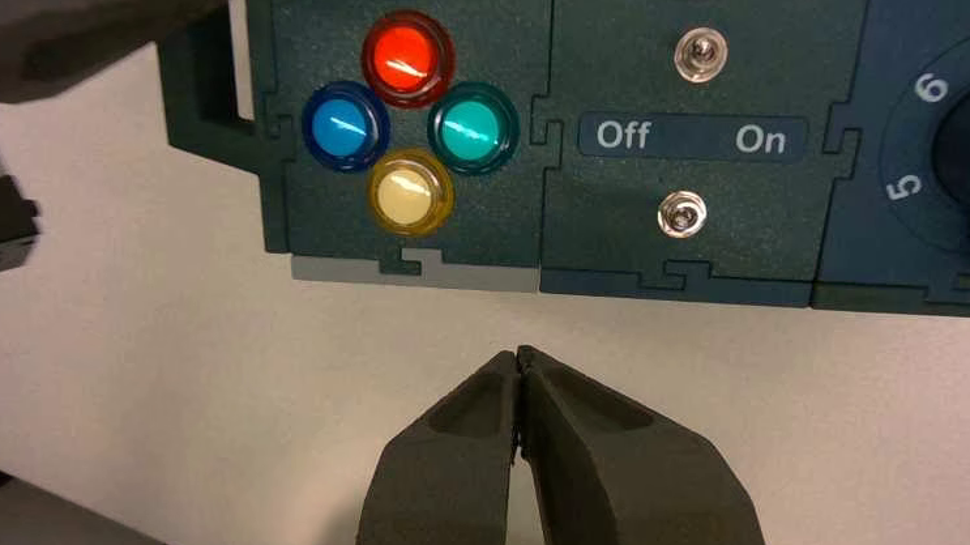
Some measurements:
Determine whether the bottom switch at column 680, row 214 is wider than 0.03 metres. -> no
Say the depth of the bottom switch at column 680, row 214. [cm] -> I'd say 19.7 centimetres.
